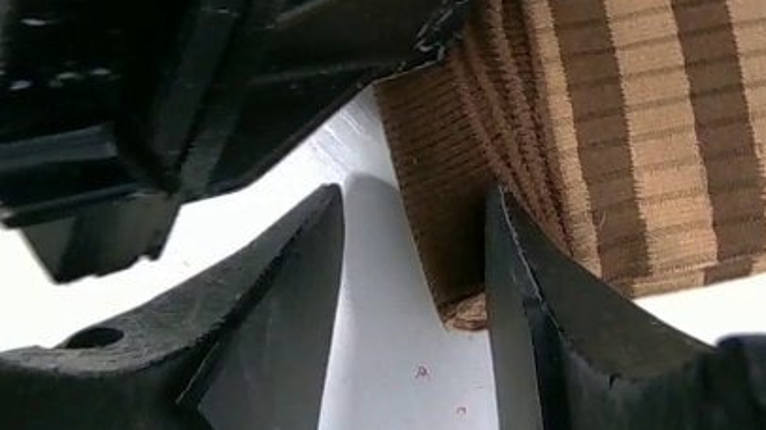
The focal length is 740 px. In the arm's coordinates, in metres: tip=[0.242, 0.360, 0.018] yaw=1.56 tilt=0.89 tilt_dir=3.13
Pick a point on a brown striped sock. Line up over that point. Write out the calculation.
Brown striped sock: pixel (734, 82)
Where the gripper would land: (412, 205)
Offset right in the image ≈ 0.068 m
Offset up in the image ≈ 0.025 m
Image right, in the arm's axes = (cos(yaw), sin(yaw)) = (cos(1.56), sin(1.56)) = (0.011, 1.000)
Image up, in the arm's axes = (-sin(yaw), cos(yaw)) = (-1.000, 0.011)
Move = offset right × image right + offset up × image up = 0.068 × (0.011, 1.000) + 0.025 × (-1.000, 0.011) = (-0.024, 0.068) m
New position = tip + move = (0.242, 0.360) + (-0.024, 0.068) = (0.218, 0.428) m
Length of the move = √((-0.024)² + 0.068²) = 0.072 m
Lined up before moving (within 0.02 m)? 0.072 ≥ 0.02, so no
